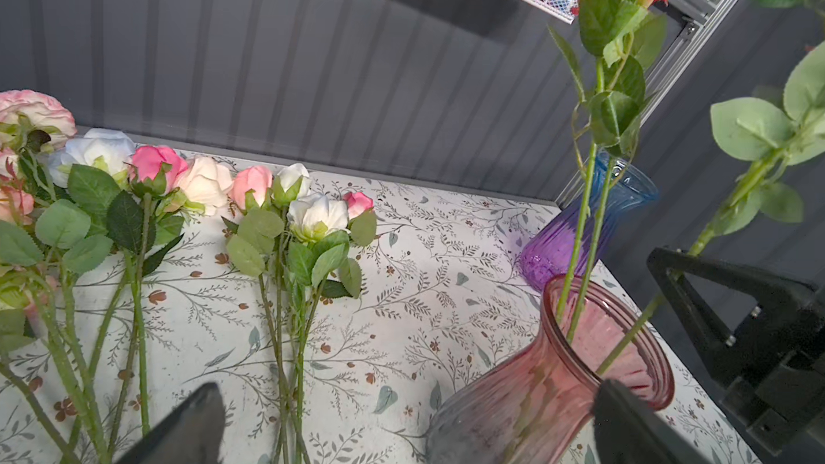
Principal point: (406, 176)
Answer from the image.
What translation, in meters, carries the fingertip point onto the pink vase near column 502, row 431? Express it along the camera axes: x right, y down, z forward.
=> [0.073, 0.131, 0.208]
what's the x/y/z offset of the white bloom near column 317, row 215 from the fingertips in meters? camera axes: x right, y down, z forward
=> [-0.110, -0.011, 0.380]
